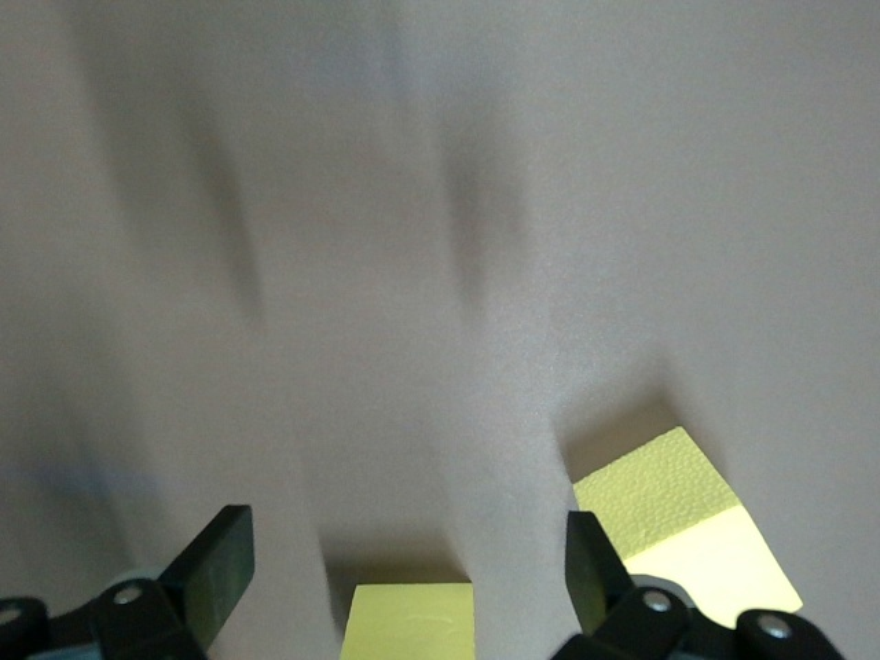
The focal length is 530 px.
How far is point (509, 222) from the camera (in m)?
0.219
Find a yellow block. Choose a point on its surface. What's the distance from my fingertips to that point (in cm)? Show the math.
Where the fingertips would meet: at (410, 537), depth ≈ 16.4 cm
Yellow block: at (399, 622), depth ≈ 26.5 cm
Ahead = object depth - fingertip depth = 26.5 - 16.4 = 10.1 cm
Right of the fingertips ≈ -1.2 cm
Down from the fingertips ≈ 8.1 cm
Distance = √(ahead² + right² + down²) = √(10.1² + (-1.2)² + 8.1²) = 13.0 cm
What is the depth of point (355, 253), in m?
0.225
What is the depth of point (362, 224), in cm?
22.1
